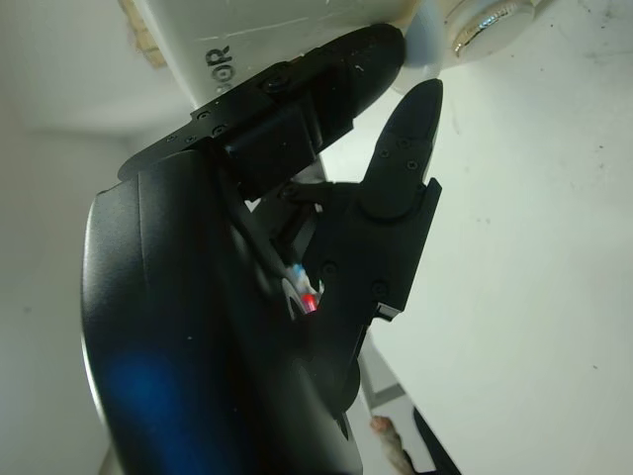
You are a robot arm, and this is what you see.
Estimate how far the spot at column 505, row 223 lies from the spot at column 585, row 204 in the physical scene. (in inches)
2.2 inches

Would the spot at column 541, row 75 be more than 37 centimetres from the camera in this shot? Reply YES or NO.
NO

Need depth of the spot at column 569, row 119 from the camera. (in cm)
14.6 centimetres

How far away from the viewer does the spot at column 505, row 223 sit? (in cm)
21.0 centimetres

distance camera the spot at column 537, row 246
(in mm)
193 millimetres

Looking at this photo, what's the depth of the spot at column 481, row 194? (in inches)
8.7 inches

